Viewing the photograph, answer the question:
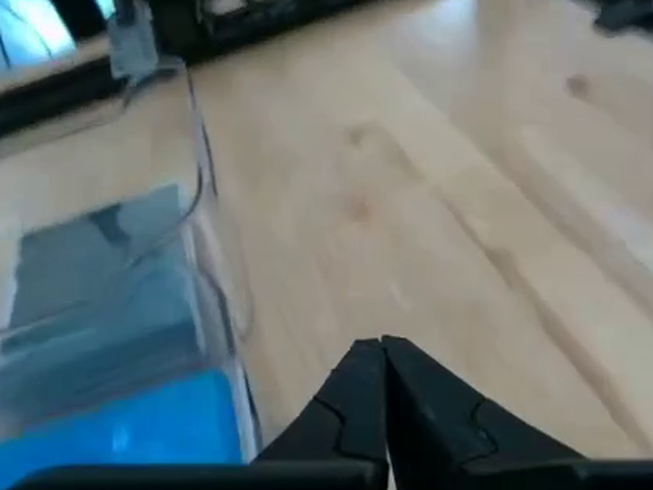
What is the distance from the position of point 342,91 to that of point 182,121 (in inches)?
6.01

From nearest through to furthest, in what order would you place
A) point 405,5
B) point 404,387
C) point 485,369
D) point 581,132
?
point 404,387 < point 485,369 < point 581,132 < point 405,5

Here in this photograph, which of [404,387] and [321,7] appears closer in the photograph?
[404,387]

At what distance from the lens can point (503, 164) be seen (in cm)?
35.3

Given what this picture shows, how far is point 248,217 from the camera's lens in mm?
369

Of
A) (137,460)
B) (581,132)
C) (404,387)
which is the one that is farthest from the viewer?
(581,132)

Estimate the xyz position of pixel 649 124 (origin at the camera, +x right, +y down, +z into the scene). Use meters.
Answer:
(0.224, -0.083, 0.353)

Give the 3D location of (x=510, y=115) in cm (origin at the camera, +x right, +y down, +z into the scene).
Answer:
(14.0, -9.8, 38.9)

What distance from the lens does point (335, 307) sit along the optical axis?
0.300 m

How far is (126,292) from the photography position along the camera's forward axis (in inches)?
13.26

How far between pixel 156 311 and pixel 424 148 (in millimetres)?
223

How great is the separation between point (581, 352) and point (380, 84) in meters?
0.295

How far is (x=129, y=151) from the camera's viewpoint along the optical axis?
0.462 meters

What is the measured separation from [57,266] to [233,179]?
14.5 cm

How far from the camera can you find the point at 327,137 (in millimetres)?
418

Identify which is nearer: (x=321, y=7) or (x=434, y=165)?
(x=434, y=165)

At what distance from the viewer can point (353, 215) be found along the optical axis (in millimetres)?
349

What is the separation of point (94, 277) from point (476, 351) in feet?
0.852

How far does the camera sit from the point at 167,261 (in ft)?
1.148

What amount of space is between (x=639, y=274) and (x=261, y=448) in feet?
0.724

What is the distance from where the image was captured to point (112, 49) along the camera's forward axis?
56.8cm

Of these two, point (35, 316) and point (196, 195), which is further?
point (196, 195)

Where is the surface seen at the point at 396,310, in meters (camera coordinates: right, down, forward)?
(0.040, 0.037, 0.289)
